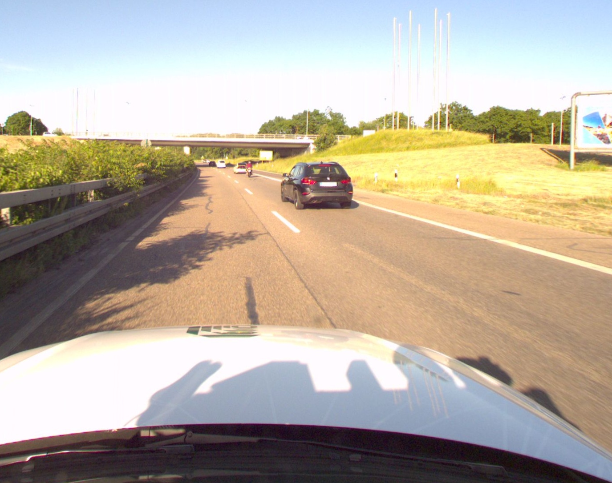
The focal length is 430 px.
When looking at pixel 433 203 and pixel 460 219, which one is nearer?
pixel 460 219

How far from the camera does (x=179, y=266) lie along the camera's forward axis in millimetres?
6255

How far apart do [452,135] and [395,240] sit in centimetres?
6225

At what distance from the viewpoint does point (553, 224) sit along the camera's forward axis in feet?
38.0

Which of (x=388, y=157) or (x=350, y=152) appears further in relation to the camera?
(x=350, y=152)

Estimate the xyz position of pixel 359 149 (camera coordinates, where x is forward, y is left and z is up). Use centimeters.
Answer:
(6683, -755, 1387)

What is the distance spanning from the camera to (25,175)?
20.0ft

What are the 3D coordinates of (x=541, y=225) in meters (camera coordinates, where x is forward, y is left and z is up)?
(11.32, -5.20, 0.49)

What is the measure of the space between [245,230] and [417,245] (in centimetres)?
347

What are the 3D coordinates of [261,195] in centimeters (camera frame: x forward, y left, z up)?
(2003, 219, 211)

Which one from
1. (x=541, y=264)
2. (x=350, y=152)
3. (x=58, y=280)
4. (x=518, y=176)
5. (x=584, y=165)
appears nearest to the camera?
(x=58, y=280)

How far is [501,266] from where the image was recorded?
274 inches

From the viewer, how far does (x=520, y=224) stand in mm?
11411

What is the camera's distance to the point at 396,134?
6773 cm

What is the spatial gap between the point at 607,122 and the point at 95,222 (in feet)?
174

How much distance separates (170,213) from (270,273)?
305 inches

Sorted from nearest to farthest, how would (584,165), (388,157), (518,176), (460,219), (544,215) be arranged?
(460,219) < (544,215) < (518,176) < (584,165) < (388,157)

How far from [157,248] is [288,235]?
284 cm

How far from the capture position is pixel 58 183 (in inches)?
265

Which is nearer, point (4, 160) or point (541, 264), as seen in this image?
point (4, 160)

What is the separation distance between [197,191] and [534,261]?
58.4 ft

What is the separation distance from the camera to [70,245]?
622cm

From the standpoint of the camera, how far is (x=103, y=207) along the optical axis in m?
8.83
